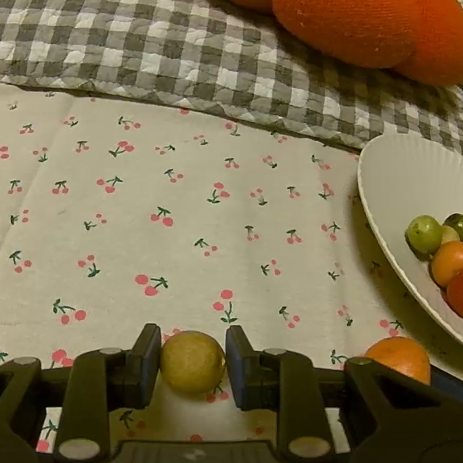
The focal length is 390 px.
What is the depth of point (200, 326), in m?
0.198
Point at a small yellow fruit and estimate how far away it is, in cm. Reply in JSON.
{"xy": [192, 363], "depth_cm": 15.0}
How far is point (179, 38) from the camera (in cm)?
28.5
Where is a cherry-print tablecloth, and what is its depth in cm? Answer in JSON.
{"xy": [42, 231], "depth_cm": 21.4}
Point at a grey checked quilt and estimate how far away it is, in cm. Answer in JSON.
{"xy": [68, 16], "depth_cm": 27.2}
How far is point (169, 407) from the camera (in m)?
0.172
